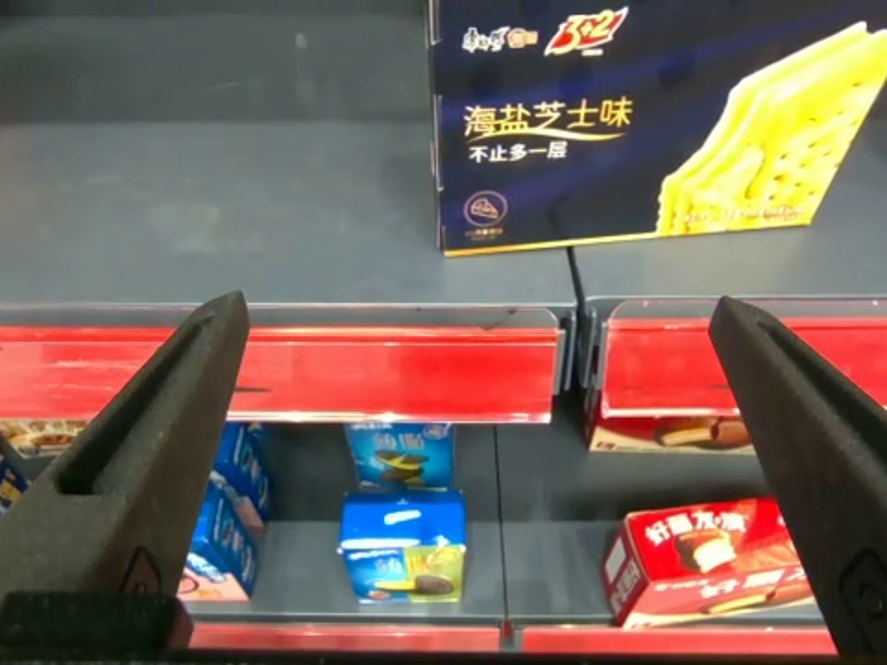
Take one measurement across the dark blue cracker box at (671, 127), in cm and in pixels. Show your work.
Physical size: about 15.9 cm
Edge pixels: (437, 127), (858, 127)
Size in the image = 858 - 437 = 421 px
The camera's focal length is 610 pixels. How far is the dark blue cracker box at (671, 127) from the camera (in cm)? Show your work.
Distance = focal length * physical size / size in the image = 610 * 15.9 / 421 = 23.0 cm
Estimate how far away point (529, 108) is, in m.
0.210
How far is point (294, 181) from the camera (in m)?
0.290
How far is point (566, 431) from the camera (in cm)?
65.1
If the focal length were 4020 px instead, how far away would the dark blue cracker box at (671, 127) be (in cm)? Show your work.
Distance = focal length * physical size / size in the image = 4020 * 15.9 / 421 = 151.8 cm
